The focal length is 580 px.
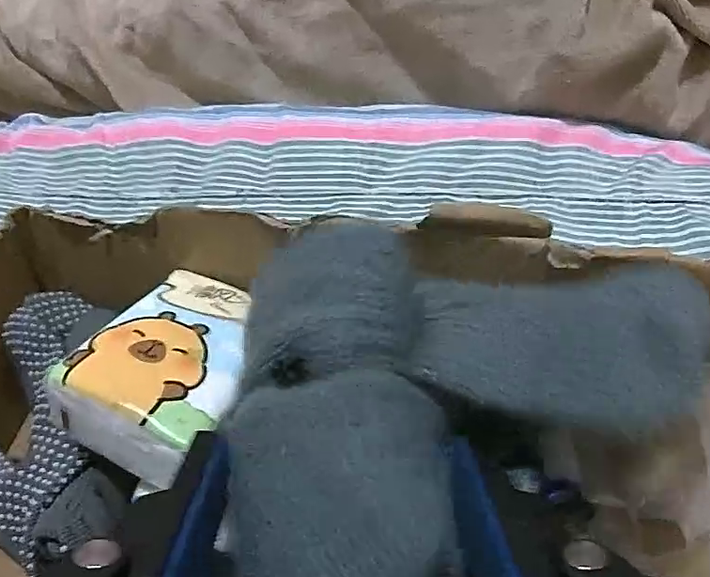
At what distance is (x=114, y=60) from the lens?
1.114 ft

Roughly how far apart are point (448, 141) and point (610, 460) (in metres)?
0.193

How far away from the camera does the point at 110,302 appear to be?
191 millimetres

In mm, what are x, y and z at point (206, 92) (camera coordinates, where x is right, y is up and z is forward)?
(-91, 120, 333)

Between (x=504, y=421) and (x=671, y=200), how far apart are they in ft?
0.599

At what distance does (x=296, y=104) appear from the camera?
0.316 metres

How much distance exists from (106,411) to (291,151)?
0.594 feet

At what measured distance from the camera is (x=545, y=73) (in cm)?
25.6

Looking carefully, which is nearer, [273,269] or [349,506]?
[349,506]

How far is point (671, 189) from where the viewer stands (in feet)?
0.784

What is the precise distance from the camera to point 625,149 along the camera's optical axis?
256 millimetres

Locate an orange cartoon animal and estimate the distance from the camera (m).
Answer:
[152, 372], 0.132 m

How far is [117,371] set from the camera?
0.130 metres

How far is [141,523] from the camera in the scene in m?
0.081

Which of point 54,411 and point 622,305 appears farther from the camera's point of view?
point 54,411

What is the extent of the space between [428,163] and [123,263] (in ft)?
0.475

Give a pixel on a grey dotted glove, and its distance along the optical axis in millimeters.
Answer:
(14, 496), 134 millimeters

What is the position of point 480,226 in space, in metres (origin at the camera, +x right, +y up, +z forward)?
(0.032, 0.016, 0.147)
